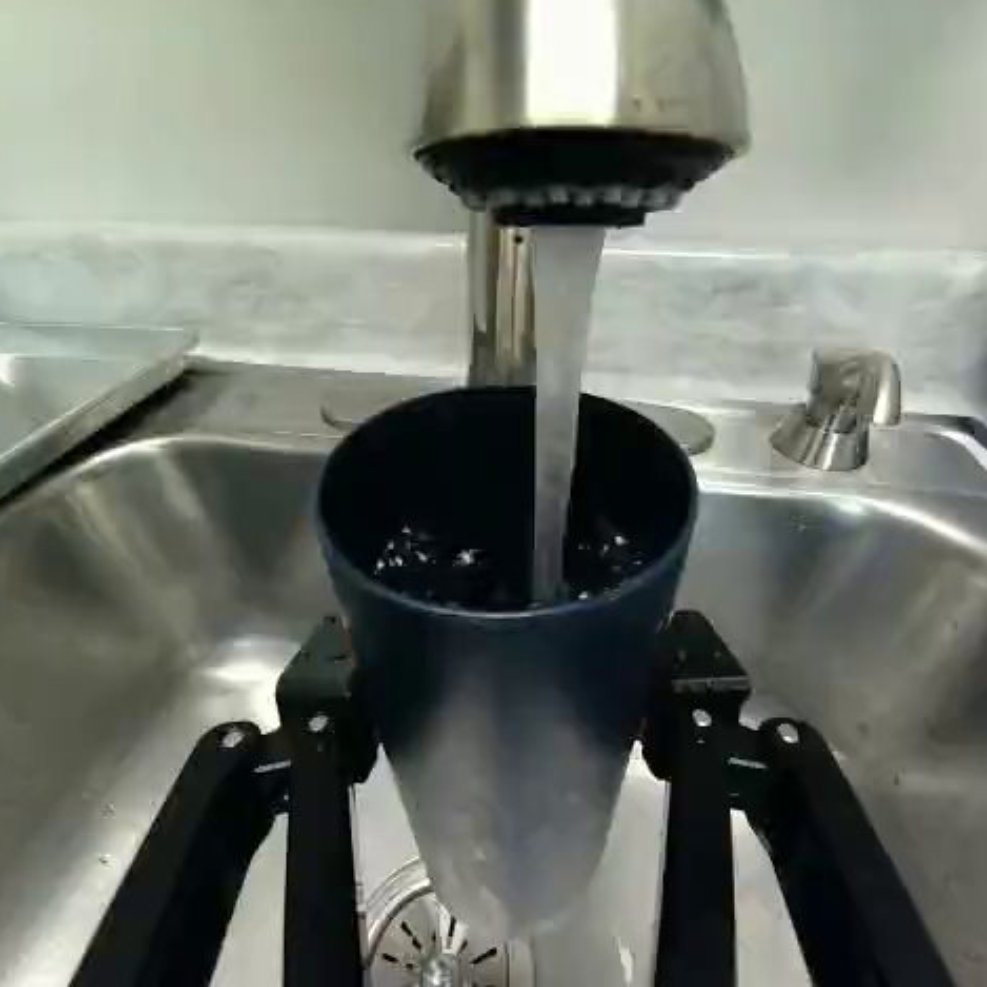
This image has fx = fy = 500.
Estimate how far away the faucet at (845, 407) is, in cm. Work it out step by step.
True size ≈ 7.2 cm
Edges: (814, 466), (875, 351)
Size in pixels = √((875 - 814)² + (466 - 351)²) = 130 px
Depth = focal length · true size / size in pixels = 500 · 7.2 / 130 = 27.7 cm
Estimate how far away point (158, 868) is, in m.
0.092
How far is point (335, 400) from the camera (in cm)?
35.2
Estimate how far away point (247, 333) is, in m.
0.419
